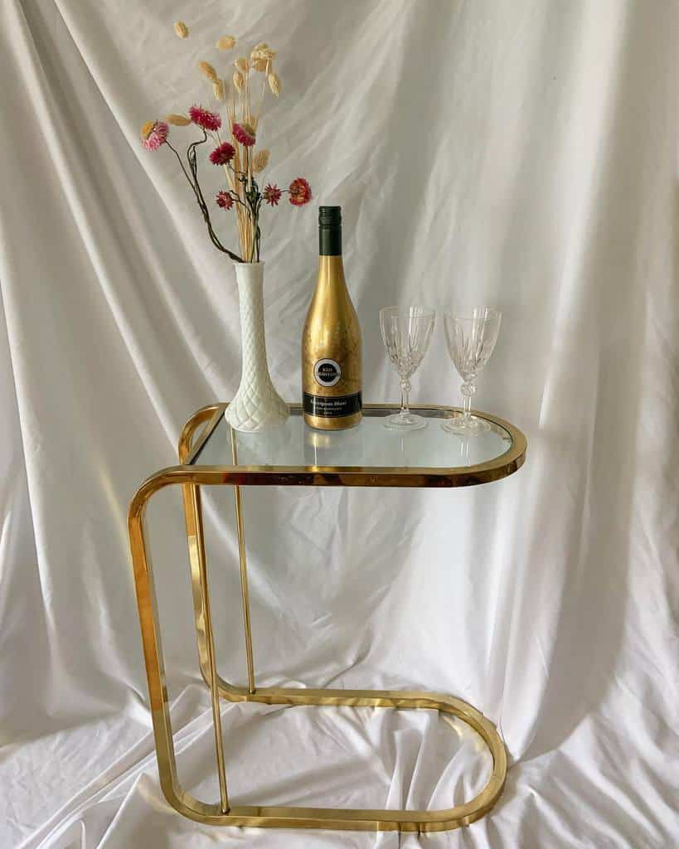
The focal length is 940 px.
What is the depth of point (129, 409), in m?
1.473
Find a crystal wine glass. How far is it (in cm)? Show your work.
Position in the image: (469, 361)
Edge pixels: (464, 435), (477, 307)
Apparent size = √((477 - 464)² + (435 - 307)²) = 129 px
Real size ≈ 17.5 cm
Depth = focal length × real size / apparent size = 940 × 17.5 / 129 = 127.5 cm
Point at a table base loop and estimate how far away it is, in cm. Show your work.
Position in the image: (357, 813)
Edge pixels: (164, 788), (505, 757)
Apparent size = √((505 - 164)² + (788 - 757)²) = 342 px
Real size ≈ 48.9 cm
Depth = focal length × real size / apparent size = 940 × 48.9 / 342 = 134.4 cm
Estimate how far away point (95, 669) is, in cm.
154.5
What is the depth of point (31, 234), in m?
1.373
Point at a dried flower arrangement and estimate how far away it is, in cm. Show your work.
Position in the image: (233, 149)
Edge pixels: (217, 41), (248, 261)
Apparent size = √((248 - 217)² + (261 - 41)²) = 222 px
Real size ≈ 28.7 cm
Depth = focal length × real size / apparent size = 940 × 28.7 / 222 = 121.5 cm
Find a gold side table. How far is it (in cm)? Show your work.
Position in the image: (309, 468)
Edge pixels: (272, 825), (370, 404)
Apparent size = √((370 - 272)² + (825 - 404)²) = 432 px
Real size ≈ 58.2 cm
Depth = focal length × real size / apparent size = 940 × 58.2 / 432 = 126.6 cm
